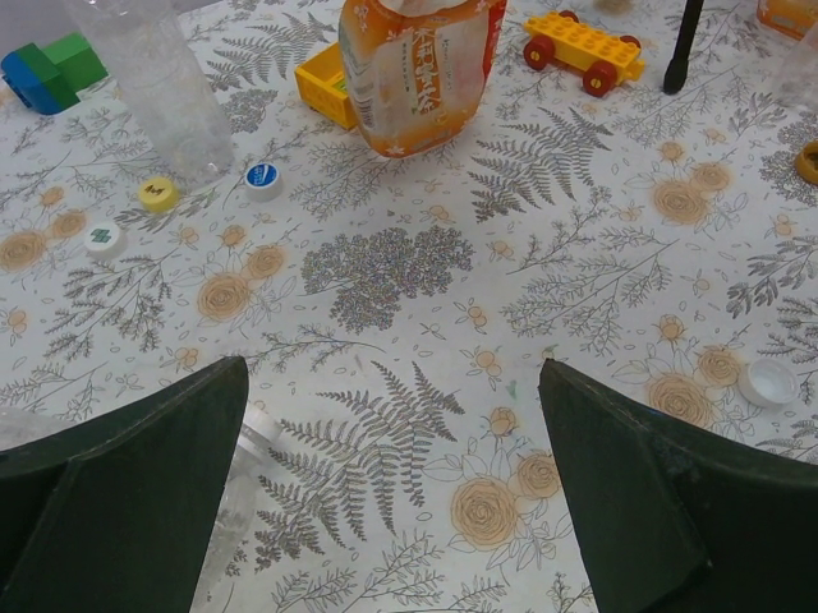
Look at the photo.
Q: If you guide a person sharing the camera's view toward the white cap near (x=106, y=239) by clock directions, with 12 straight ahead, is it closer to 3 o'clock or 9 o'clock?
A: 9 o'clock.
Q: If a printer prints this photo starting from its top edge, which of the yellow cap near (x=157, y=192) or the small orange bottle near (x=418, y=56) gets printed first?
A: The small orange bottle.
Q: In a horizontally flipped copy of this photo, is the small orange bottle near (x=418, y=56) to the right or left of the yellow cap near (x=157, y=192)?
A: Left.
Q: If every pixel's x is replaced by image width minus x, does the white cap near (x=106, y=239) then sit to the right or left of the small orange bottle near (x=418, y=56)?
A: Right.
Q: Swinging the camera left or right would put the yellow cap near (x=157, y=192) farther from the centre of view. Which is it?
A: Right.
